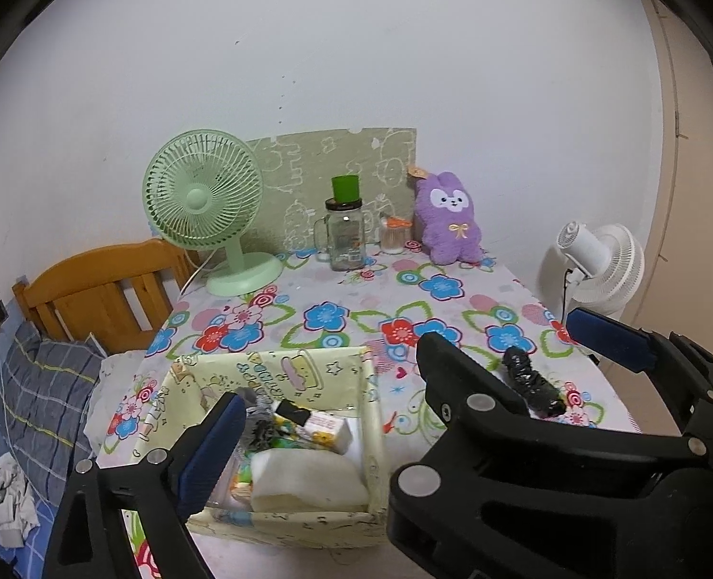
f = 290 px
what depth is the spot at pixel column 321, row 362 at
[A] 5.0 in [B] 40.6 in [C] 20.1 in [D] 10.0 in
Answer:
D
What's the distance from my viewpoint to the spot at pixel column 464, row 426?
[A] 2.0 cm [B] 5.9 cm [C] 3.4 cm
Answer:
B
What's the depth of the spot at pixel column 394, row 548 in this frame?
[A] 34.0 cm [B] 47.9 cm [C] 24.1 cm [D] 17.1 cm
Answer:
D
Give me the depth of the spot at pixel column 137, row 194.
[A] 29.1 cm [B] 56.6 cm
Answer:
B
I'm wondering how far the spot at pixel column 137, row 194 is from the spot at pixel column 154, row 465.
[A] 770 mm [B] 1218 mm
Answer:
A
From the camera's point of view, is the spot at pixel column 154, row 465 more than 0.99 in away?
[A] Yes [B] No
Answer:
A
